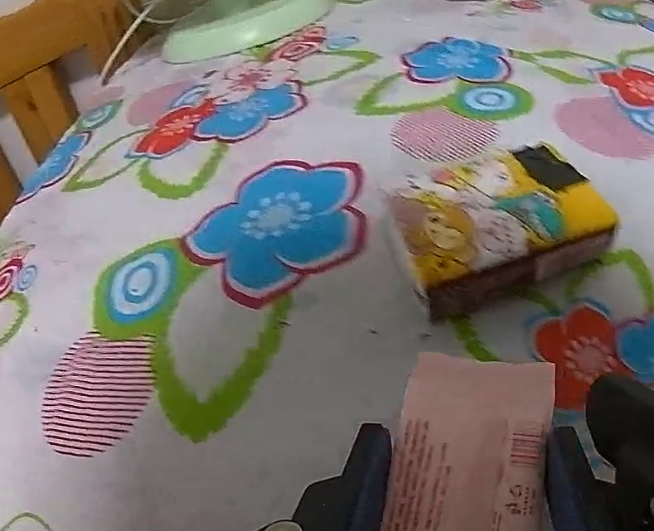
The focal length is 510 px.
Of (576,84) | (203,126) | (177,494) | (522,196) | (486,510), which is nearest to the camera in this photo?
(486,510)

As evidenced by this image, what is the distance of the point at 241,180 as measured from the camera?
258 mm

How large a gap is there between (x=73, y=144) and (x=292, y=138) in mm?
206

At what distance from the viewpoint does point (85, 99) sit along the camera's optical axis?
62.5cm

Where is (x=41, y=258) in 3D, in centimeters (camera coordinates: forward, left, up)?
(25.8, 16.4, 0.7)

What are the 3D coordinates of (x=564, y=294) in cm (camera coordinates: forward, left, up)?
(16.1, -8.1, -0.9)

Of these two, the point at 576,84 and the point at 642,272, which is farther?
the point at 576,84

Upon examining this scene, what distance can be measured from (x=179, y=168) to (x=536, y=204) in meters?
0.202

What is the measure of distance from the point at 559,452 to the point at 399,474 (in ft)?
0.124

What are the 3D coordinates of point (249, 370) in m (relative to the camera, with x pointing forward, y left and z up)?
(0.171, 0.027, -0.035)

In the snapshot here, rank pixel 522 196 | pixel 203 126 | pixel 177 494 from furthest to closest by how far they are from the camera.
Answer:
pixel 203 126 > pixel 522 196 > pixel 177 494

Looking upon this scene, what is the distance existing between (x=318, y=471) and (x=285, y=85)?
26.7 centimetres

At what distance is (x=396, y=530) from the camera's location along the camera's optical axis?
0.335ft

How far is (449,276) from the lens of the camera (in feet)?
0.500

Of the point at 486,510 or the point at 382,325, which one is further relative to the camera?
the point at 382,325

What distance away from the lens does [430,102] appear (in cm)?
27.7

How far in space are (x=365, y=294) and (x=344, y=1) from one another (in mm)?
406

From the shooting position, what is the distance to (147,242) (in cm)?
23.8

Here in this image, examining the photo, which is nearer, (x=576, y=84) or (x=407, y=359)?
(x=407, y=359)

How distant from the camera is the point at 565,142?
0.226 m

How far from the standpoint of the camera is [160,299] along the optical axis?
0.208 m

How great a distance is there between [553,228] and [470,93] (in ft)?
0.494

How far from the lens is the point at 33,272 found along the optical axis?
250 millimetres
